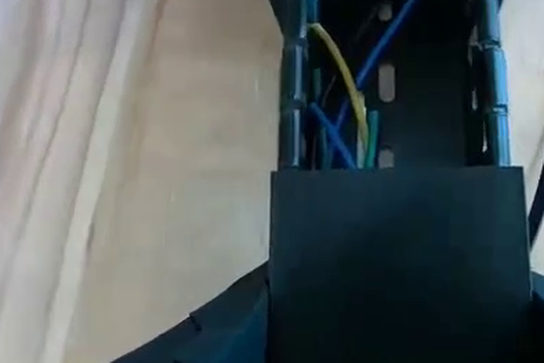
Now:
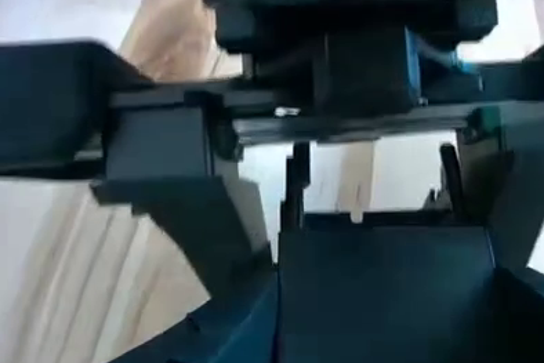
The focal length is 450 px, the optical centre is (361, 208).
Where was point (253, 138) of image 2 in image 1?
moved
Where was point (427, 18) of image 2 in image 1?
moved
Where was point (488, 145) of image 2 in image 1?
moved
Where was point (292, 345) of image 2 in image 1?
moved
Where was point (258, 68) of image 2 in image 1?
moved
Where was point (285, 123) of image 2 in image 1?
moved
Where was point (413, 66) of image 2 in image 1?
moved
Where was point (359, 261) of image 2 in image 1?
moved
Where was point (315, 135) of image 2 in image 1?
moved
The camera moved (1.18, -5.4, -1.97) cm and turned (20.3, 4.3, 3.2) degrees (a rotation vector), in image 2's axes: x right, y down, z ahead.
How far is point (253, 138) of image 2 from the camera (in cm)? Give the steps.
Match in image 1: it moved, so can't triangulate
Depth ≈ 9.9 cm
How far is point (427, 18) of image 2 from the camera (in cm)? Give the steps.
Match in image 1: it moved, so can't triangulate
Depth ≈ 8.6 cm
